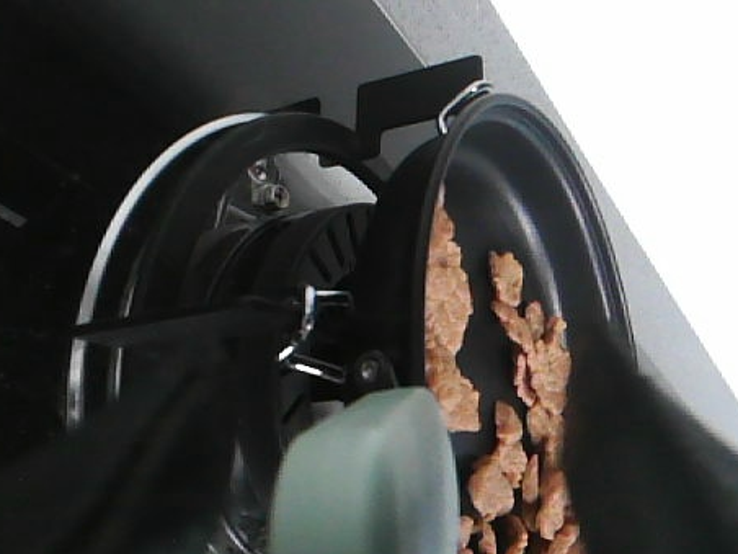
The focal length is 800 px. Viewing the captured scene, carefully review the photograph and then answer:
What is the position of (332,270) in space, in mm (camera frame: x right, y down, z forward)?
(-9, -2, 201)

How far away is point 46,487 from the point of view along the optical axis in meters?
0.079

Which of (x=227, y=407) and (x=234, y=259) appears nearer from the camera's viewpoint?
(x=227, y=407)

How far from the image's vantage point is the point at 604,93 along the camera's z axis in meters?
0.516

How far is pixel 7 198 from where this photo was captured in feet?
0.632

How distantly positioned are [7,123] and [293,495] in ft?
0.446

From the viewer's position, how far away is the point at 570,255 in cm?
28.6

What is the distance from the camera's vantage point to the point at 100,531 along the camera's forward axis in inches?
3.15

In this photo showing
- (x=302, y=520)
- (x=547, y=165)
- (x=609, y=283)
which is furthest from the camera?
(x=609, y=283)

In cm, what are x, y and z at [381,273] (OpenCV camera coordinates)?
(0.3, -0.1, 18.0)

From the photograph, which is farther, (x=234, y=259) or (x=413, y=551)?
(x=234, y=259)

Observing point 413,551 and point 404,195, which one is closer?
point 413,551

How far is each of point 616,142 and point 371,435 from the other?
504mm

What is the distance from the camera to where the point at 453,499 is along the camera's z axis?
0.122 meters

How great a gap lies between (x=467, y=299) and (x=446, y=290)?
0.010 m

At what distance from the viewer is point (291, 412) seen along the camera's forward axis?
0.176 meters

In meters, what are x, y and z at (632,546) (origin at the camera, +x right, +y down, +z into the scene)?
(0.032, 0.032, 0.097)

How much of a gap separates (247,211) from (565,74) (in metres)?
0.332

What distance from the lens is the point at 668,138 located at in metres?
0.544

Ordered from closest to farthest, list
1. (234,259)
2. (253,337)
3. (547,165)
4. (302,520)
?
(302,520)
(253,337)
(234,259)
(547,165)

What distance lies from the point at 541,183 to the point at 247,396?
0.458 ft

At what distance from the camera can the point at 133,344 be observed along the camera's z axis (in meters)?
0.185

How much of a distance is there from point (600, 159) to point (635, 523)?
518 millimetres
